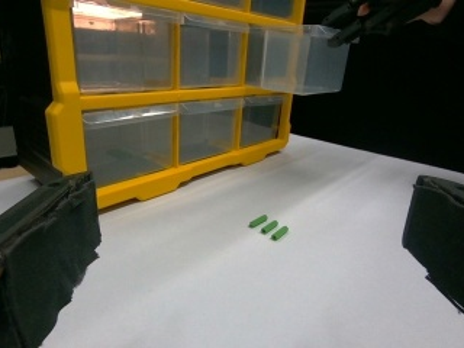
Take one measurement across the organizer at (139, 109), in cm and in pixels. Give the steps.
Physical size ≈ 40.5 cm
Edge pixels: (12, 104), (290, 104)
Size in the image = 290 − 12 = 278 px
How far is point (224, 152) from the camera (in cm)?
47.0
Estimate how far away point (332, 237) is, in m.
0.318
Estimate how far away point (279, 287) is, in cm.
24.4
